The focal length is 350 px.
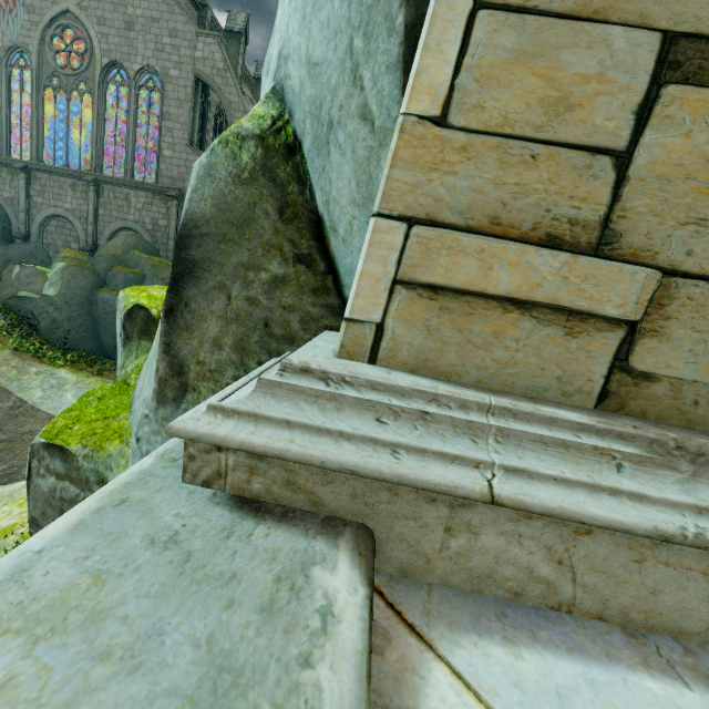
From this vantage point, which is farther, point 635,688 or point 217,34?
point 217,34

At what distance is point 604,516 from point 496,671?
16.8 inches

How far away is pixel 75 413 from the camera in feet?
9.06

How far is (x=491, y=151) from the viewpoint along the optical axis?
1104mm

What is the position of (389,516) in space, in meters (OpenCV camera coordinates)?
(0.09, 0.43, 0.94)

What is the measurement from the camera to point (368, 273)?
1.17 meters

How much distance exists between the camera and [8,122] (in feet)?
77.7

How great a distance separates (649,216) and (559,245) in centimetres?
28

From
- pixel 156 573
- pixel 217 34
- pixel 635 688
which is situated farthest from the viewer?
pixel 217 34

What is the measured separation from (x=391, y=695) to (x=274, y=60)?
127 inches

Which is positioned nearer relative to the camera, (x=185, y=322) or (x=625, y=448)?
(x=625, y=448)

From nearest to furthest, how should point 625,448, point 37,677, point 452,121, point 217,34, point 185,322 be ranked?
point 37,677 → point 625,448 → point 452,121 → point 185,322 → point 217,34

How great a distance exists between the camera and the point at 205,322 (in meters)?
1.80

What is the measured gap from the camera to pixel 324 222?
1.94 metres

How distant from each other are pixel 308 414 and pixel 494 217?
2.76ft

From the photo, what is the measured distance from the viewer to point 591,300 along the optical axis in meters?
1.13

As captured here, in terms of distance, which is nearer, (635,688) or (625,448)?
(635,688)

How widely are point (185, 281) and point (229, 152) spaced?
771 millimetres

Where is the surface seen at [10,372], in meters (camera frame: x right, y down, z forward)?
(-16.59, 0.88, 17.09)

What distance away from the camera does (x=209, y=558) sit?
75cm

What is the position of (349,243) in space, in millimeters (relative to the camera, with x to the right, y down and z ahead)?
(-25, -555, 1767)

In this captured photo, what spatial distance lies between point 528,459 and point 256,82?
4151cm

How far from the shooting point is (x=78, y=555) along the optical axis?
2.29ft
